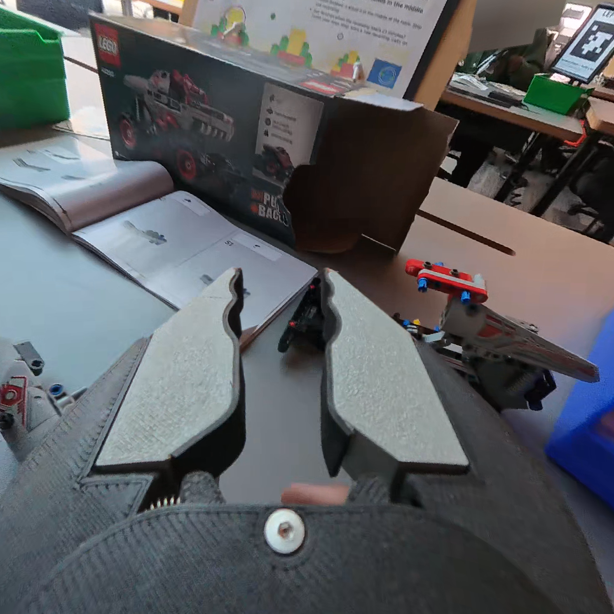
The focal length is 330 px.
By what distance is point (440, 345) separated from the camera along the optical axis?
242 millimetres

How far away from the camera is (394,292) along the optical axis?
1.095 feet

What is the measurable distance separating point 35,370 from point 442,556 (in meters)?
0.216

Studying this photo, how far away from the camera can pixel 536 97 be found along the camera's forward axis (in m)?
1.543

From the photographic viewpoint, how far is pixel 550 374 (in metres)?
0.221

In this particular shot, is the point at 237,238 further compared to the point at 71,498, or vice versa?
the point at 237,238

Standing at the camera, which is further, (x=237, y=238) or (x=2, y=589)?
(x=237, y=238)

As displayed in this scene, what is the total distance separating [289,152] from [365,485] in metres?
0.283

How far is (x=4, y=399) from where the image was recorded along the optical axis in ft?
0.515

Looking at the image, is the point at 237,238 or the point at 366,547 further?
the point at 237,238

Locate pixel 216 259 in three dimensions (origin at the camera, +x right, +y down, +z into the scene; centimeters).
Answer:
(-8.6, -4.5, 30.5)

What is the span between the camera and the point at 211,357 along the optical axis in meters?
0.086

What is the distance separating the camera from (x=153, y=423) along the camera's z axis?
0.068 metres

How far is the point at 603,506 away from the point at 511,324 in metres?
0.137

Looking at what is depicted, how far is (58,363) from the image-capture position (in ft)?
0.658

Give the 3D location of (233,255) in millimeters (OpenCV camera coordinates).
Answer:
(-73, -50, 314)

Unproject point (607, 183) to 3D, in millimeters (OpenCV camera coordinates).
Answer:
(1474, -616, 1757)

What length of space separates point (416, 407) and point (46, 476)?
0.245 ft

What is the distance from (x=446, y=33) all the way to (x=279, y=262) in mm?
295

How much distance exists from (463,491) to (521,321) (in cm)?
34.1

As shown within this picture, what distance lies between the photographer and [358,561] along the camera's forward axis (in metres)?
0.048
